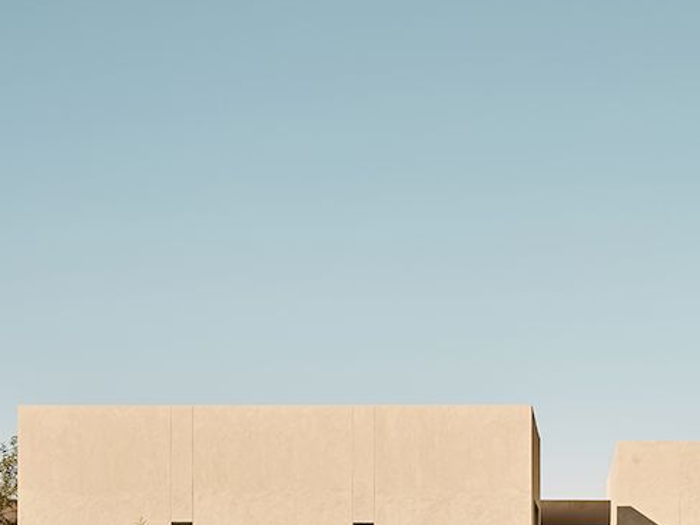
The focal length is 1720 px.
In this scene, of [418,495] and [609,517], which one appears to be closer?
[418,495]

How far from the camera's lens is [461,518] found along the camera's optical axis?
31.8 m

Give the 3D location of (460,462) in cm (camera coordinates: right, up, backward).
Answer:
(205, -374, -3193)

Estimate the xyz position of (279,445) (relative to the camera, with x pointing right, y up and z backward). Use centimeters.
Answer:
(-132, -347, -3246)

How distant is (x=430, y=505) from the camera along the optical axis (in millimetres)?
31886

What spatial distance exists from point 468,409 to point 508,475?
143 centimetres

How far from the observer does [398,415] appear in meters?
32.2

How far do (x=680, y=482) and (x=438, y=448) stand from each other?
315 inches

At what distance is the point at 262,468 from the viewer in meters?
32.5

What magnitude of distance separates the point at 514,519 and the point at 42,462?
913cm

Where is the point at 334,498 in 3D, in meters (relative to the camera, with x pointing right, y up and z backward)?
(-0.29, -4.45, -32.28)

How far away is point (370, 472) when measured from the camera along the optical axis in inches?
1268

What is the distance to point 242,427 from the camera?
32.7 m

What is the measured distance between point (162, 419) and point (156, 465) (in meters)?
0.88

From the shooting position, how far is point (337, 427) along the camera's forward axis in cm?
3238

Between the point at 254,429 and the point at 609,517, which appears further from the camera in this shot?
the point at 609,517

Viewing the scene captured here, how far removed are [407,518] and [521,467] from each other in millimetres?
2338

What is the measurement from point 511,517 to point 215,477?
5.67 meters

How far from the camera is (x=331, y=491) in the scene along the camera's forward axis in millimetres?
32279

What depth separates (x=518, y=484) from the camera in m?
31.8
